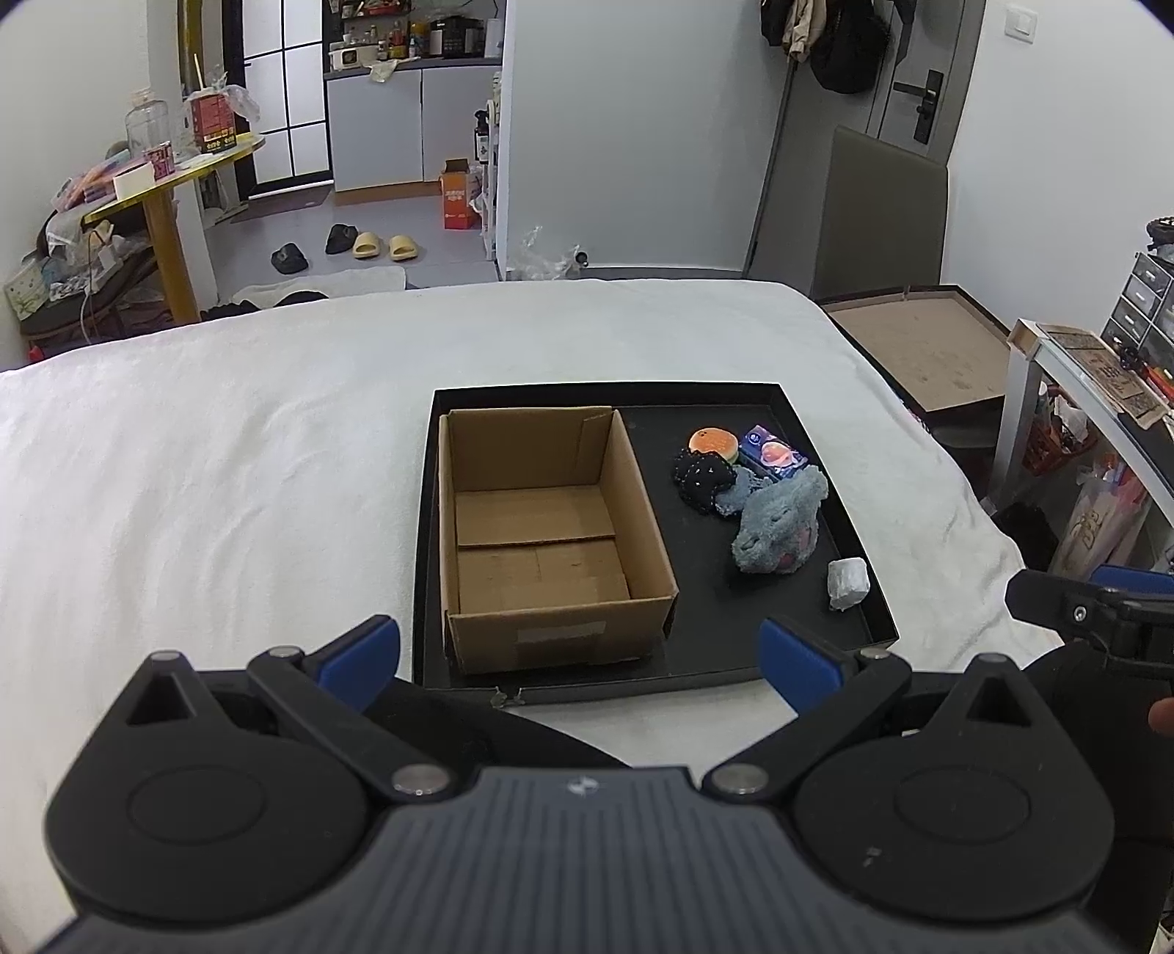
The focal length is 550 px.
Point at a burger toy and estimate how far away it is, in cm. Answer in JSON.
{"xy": [714, 442], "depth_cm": 53.5}
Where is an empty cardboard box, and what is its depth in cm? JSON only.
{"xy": [547, 536], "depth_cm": 46.7}
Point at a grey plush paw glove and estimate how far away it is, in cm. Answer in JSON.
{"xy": [778, 525], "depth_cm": 42.2}
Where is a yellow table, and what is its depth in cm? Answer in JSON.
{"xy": [163, 188], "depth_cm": 66.0}
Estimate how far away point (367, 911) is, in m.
0.037
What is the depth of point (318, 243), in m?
1.950
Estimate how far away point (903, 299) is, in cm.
88.6
